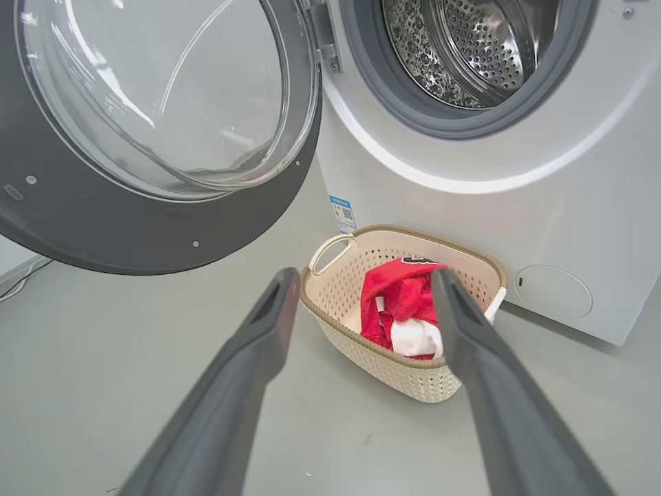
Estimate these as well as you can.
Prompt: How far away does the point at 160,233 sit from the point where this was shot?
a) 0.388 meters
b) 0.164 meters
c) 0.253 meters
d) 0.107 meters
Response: a

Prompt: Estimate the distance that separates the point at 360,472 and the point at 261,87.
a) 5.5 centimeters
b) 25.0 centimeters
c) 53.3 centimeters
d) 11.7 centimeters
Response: c

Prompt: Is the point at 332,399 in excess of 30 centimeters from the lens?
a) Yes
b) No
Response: a

